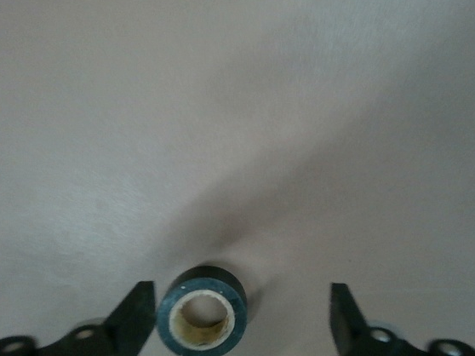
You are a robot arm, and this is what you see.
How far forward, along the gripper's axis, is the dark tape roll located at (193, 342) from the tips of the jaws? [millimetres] around 24 mm
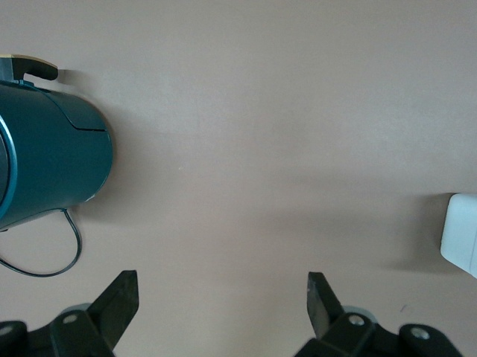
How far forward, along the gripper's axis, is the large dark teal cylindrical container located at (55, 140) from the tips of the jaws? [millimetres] around 259 mm
